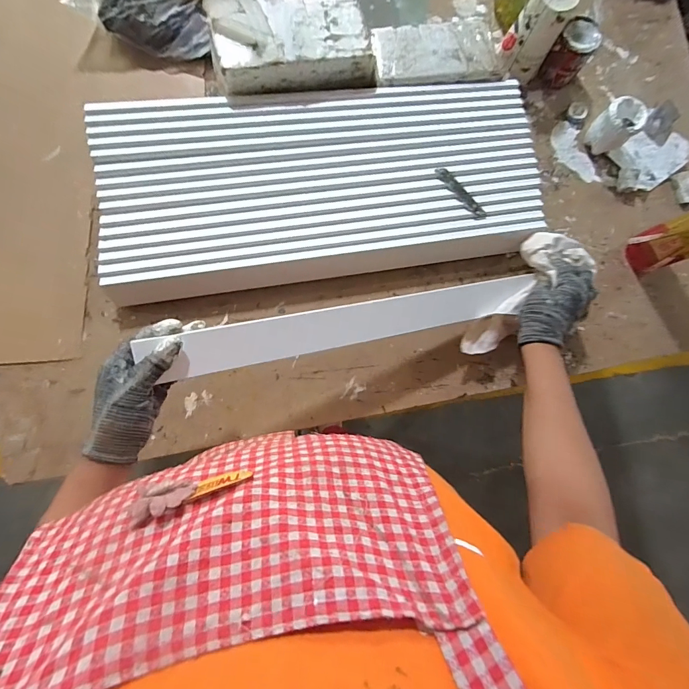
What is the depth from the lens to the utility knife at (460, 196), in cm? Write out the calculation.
Opposite edges: (437, 168), (483, 218)
True size across the view ~ 10.5 cm
Apparent size = sqrt((483 - 437)**2 + (218 - 168)**2) = 68 px
Focal length ~ 380 px
Distance from the camera = focal length * true size / apparent size = 380 * 10.5 / 68 = 58.7 cm
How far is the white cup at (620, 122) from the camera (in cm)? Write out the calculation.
Opposite edges: (641, 101), (589, 152)
True size across the view ~ 12.1 cm
Apparent size = sqrt((641 - 589)**2 + (152 - 101)**2) = 73 px
Distance from the camera = focal length * true size / apparent size = 380 * 12.1 / 73 = 63.0 cm
